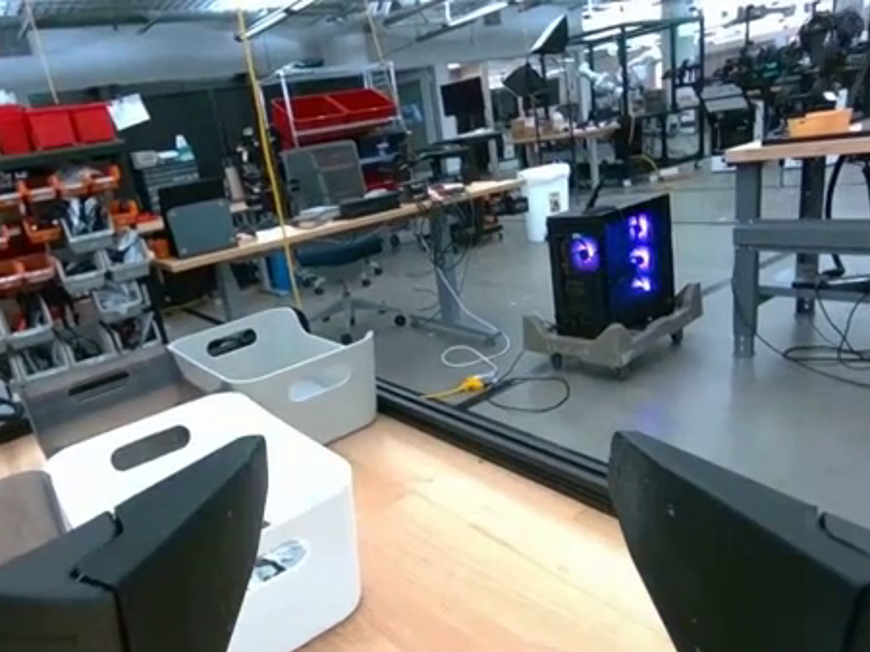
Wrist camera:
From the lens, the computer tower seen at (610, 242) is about 2.46 m away.
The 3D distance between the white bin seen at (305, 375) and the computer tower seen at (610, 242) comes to 2.23 m.
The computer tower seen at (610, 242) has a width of 0.53 m.
